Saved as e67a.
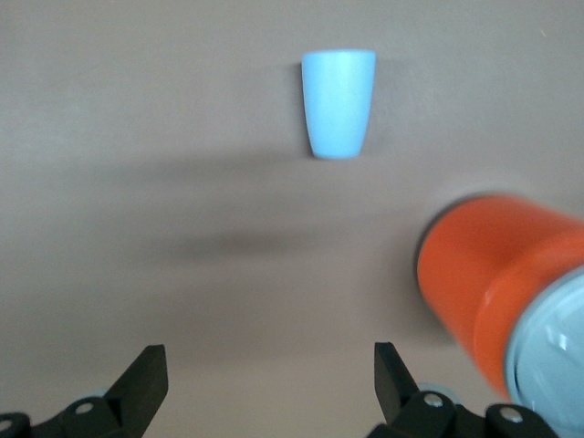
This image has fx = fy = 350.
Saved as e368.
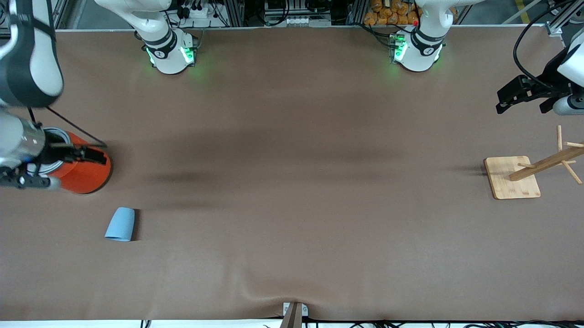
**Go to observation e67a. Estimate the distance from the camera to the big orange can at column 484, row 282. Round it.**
12 inches

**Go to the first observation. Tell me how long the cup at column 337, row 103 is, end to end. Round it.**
4 inches

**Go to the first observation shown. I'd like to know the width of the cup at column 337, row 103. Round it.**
3 inches

